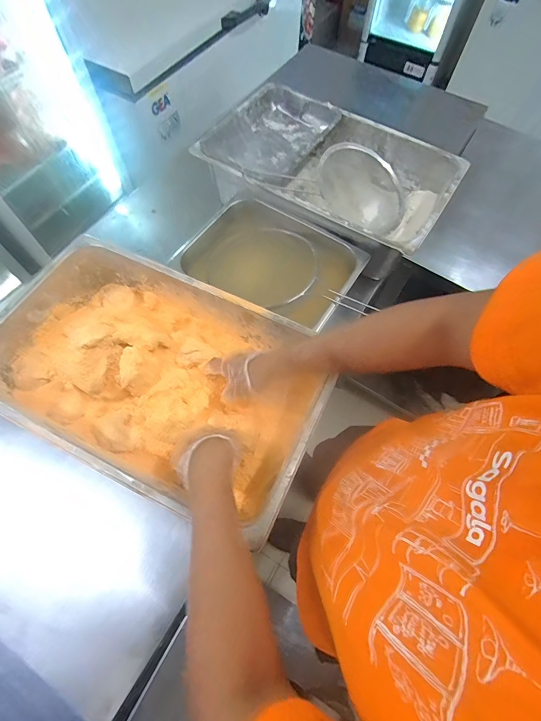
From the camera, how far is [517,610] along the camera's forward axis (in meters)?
0.187

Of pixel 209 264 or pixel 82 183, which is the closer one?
pixel 209 264

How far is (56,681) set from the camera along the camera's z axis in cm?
95.2

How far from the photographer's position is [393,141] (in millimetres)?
761

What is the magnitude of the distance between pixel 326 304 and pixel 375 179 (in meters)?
0.437

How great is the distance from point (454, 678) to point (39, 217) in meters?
1.635

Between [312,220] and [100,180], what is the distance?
110.2cm

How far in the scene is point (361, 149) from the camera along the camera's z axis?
0.794 metres

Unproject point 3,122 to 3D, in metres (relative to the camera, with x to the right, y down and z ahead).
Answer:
(-0.848, -0.756, 1.073)

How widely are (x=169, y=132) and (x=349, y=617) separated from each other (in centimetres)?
157.7

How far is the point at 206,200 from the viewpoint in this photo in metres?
0.923

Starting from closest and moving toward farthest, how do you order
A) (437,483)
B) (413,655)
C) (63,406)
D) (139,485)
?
1. (413,655)
2. (437,483)
3. (139,485)
4. (63,406)

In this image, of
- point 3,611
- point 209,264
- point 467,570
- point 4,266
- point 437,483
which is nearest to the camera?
point 467,570

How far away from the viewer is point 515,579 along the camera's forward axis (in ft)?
0.652

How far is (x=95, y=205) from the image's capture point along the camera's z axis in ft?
4.596

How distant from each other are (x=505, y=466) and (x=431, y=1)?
2.747 meters

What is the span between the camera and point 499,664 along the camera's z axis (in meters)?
0.169

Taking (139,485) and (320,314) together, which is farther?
(320,314)

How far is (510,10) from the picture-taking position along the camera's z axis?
1.508 m

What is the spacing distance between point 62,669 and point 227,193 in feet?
4.588

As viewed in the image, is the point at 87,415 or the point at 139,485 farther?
the point at 87,415

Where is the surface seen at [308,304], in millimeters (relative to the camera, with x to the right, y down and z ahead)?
(72, -106, 641)

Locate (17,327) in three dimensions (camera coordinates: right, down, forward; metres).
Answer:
(-0.426, -0.055, 0.568)
